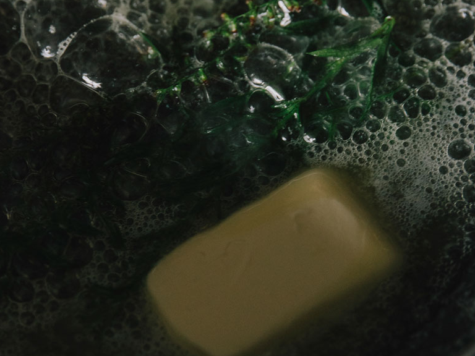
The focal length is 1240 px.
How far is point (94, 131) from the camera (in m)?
0.354
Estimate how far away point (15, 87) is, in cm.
36.3
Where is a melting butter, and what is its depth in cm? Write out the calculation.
Location: (271, 266)
Endpoints: (162, 318), (372, 218)
Apparent span = √((372 − 162)² + (318 − 218)²) = 233 px
True span ≈ 6.0 cm
Distance from the camera = focal length × true span / apparent span = 1240 × 6.0 / 233 = 31.9 cm
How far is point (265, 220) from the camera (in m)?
0.324
